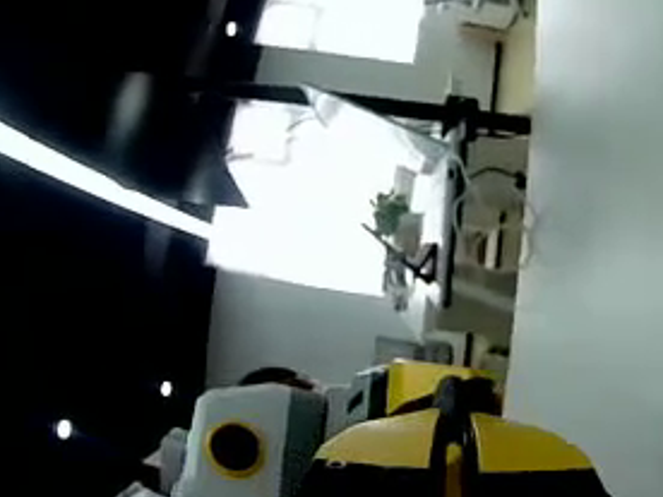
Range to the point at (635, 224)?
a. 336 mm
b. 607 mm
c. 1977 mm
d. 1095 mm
a.
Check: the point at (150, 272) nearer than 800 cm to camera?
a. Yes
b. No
a.
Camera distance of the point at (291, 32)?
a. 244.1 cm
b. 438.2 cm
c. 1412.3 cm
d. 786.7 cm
b.
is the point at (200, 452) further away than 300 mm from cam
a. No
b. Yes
a.
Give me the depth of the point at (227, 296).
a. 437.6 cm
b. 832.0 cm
a.
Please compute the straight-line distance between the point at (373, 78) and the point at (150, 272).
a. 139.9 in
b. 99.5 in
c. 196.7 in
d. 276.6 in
b.
